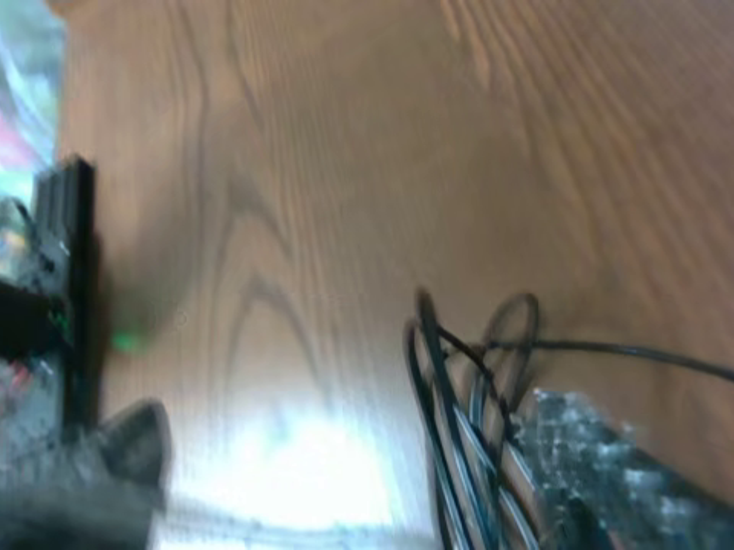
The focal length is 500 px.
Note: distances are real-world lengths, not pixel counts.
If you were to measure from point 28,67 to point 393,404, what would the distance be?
85.4 cm

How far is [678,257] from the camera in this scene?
0.283 m

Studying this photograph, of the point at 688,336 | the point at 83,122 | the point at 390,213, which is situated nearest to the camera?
the point at 688,336

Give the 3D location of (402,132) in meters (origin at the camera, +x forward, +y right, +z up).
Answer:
(0.388, 0.027, 0.111)

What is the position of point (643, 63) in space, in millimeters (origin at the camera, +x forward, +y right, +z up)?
(338, 183, 141)

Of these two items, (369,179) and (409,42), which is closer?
(369,179)

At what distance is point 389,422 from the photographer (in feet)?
0.991

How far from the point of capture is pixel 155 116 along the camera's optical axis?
519 mm

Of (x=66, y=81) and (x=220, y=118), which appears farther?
(x=66, y=81)

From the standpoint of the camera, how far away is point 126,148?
1.690 feet

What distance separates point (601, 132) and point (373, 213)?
159 mm

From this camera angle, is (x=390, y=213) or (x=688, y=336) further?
(x=390, y=213)

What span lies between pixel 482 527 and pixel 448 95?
0.977 ft

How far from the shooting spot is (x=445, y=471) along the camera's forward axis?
28.0cm

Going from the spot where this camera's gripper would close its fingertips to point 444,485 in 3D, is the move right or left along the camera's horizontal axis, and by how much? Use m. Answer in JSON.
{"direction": "right", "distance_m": 0.048}

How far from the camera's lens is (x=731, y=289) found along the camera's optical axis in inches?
10.53

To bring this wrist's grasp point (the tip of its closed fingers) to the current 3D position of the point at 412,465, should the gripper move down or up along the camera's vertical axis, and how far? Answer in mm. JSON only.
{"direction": "down", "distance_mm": 75}

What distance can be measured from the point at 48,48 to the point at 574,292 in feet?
2.858

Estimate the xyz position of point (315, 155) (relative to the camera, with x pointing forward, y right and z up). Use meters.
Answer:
(0.411, -0.043, 0.100)

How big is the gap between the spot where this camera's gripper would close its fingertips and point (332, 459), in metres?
0.225

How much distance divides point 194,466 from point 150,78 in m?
0.436

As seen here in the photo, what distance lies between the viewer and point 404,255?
0.344 metres

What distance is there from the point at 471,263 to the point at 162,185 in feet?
1.021

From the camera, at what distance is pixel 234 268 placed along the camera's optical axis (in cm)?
39.4

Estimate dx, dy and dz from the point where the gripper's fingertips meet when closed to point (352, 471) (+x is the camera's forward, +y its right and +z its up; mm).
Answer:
(203, -3, -83)

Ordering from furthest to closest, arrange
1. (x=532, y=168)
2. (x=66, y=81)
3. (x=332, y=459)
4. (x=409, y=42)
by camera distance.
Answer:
(x=66, y=81) > (x=409, y=42) > (x=532, y=168) > (x=332, y=459)

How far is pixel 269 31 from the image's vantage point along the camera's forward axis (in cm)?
50.3
